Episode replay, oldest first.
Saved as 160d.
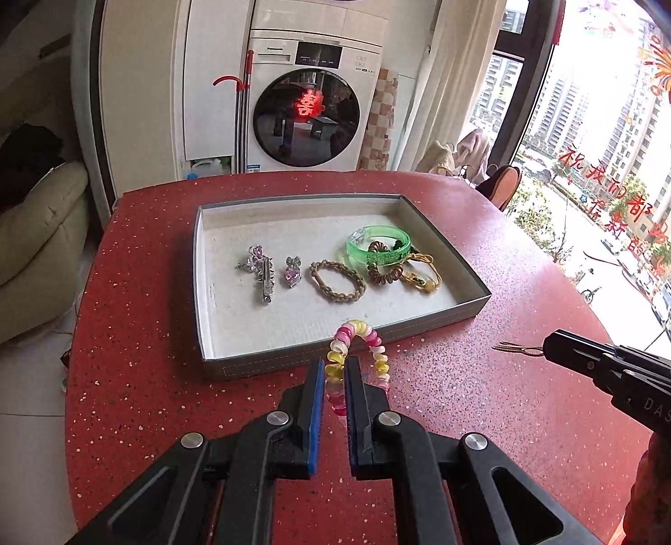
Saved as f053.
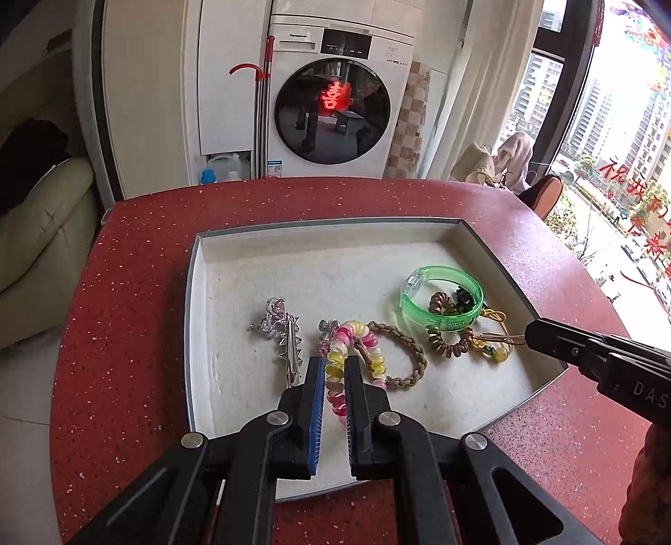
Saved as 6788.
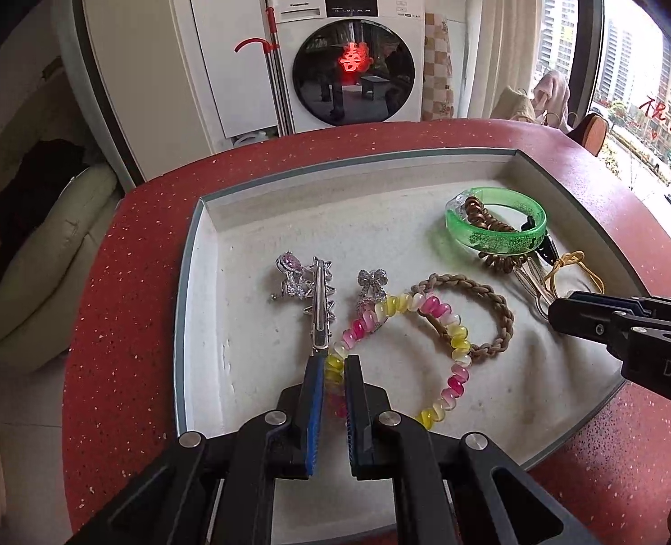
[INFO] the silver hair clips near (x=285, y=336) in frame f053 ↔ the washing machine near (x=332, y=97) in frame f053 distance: 110.5 cm
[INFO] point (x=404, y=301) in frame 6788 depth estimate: 14.1 cm
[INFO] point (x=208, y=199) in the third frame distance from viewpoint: 18.5 cm
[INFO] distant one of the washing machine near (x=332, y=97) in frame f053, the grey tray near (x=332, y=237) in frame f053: the washing machine
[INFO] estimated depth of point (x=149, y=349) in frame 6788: 15.0 cm
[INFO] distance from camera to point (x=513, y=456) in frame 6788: 9.2 cm
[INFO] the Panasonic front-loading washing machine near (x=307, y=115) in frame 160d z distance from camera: 112.6 cm
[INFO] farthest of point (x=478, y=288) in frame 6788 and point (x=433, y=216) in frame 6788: point (x=433, y=216) in frame 6788
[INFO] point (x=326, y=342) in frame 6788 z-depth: 13.7 cm
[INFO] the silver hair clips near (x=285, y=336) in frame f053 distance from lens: 19.6 cm
